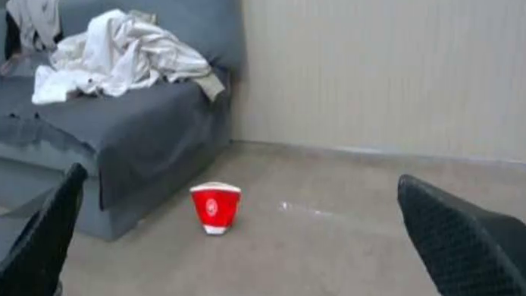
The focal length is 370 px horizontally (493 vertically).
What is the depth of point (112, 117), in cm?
109.6
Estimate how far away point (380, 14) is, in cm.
123.8
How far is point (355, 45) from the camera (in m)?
1.308
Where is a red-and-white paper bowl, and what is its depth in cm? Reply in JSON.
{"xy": [214, 199], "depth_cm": 107.5}
